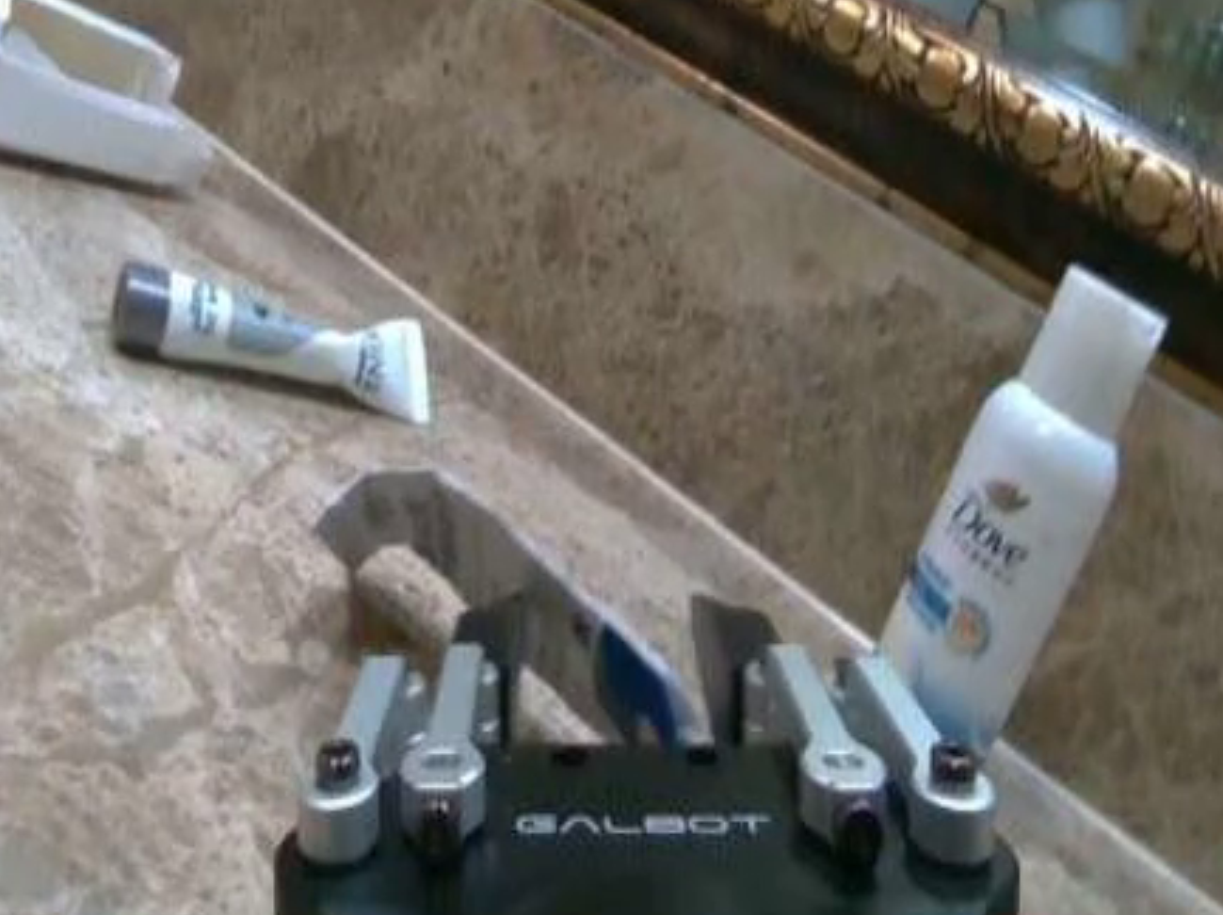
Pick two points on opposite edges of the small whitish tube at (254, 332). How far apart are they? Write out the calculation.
Physical span ~ 11.2 cm
Edge pixels: (113, 297), (428, 376)
Apparent span = sqrt((428 - 113)**2 + (376 - 297)**2) = 325 px
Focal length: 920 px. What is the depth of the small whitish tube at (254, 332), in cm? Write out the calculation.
Distance from the camera = focal length * physical span / apparent span = 920 * 11.2 / 325 = 31.7 cm
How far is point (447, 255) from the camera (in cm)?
43.5
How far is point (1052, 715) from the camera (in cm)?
33.7
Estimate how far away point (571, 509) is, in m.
0.34
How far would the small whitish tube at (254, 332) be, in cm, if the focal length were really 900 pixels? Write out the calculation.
Distance from the camera = focal length * physical span / apparent span = 900 * 11.2 / 325 = 31.0 cm
